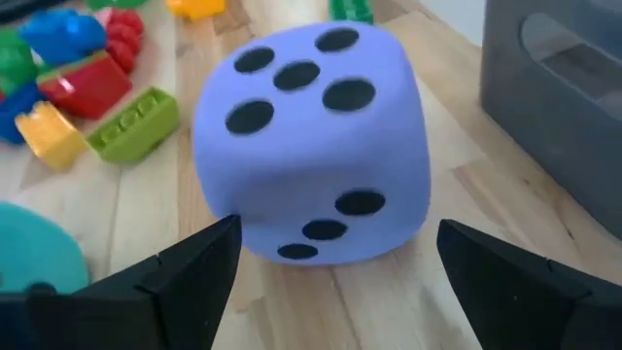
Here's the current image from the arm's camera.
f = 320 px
Input: If the arm picks up the green brick at x=128, y=136 and sets it down on the die at x=312, y=158, is its sideways motion in the image rightward?
Output: yes
Input: Would nudging the green brick at x=128, y=136 leftward in the camera's view give it more room from the die at x=312, y=158?
Output: yes
Input: If a portrait-mode effect kept the foreground crisp and blurred the background, which of the green brick at x=128, y=136 or the die at x=312, y=158 would end up sharper?
Output: the die
Input: If the goal is to get the yellow brick at x=56, y=142 nearer the photo's vertical midline, should I tap its left or right side?
Output: left
